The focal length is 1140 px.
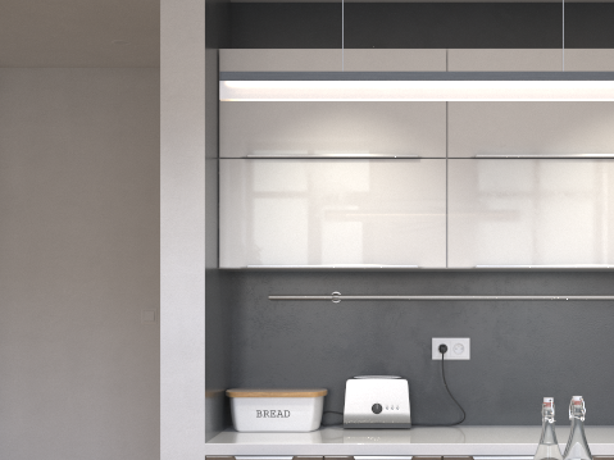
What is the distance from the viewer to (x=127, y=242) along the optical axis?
573cm

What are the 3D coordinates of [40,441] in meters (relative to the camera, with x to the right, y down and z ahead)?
(-1.32, 1.05, 5.70)

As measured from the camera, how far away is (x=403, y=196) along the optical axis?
4113 millimetres

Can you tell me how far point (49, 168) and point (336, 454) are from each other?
8.67 ft

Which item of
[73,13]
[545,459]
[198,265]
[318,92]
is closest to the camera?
[545,459]

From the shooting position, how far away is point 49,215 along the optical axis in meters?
5.77

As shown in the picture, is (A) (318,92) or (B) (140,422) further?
(B) (140,422)

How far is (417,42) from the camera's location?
4.47 m

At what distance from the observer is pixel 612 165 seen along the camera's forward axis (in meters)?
4.06

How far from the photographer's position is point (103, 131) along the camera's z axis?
228 inches

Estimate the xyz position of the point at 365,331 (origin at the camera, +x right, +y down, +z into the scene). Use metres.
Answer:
(0.23, 0.39, 4.41)

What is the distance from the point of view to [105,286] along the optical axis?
18.8 feet

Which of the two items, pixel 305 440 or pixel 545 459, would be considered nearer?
pixel 545 459

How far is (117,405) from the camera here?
18.6 feet

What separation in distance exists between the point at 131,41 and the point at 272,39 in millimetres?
967

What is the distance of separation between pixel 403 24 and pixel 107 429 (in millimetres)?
2548

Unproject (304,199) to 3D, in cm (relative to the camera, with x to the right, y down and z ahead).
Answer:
(-1, -11, 414)

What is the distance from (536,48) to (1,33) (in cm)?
232

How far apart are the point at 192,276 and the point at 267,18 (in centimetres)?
120

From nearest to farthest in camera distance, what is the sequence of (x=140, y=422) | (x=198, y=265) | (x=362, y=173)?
(x=198, y=265) < (x=362, y=173) < (x=140, y=422)

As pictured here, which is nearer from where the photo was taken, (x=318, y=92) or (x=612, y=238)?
(x=318, y=92)

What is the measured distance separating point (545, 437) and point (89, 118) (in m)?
3.95

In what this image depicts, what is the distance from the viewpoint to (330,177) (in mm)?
4140
